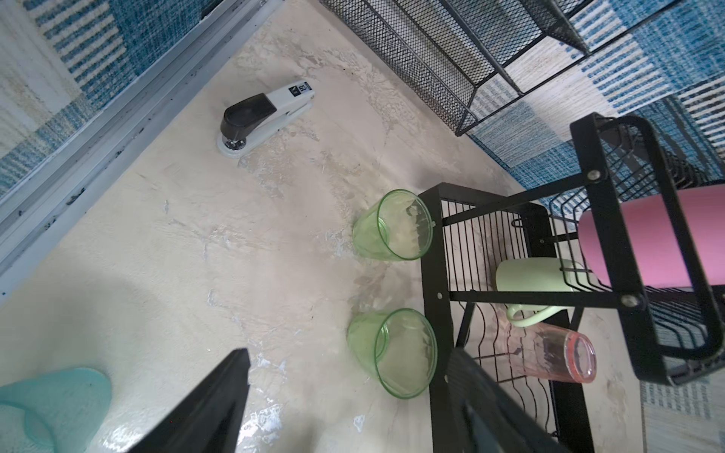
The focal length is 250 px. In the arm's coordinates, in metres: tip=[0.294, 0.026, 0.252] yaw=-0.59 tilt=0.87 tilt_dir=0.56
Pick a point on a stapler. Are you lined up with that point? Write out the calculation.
Stapler: at (262, 117)
Spot straight below the gripper: (262, 324)
Offset right in the image ≈ -0.030 m
Offset up in the image ≈ 0.218 m
Image right, in the arm's axes = (cos(yaw), sin(yaw)) = (cos(-0.59), sin(-0.59)) = (0.831, -0.556)
Image up, in the arm's axes = (-sin(yaw), cos(yaw)) = (0.556, 0.831)
Move = offset right × image right + offset up × image up = -0.030 × (0.831, -0.556) + 0.218 × (0.556, 0.831) = (0.096, 0.198) m
Goal = tip + move = (0.294, 0.026) + (0.096, 0.198) = (0.390, 0.224) m
Distance to move = √(0.096² + 0.198²) = 0.220 m
Lined up (within 0.02 m)? 0.220 ≥ 0.02, so no
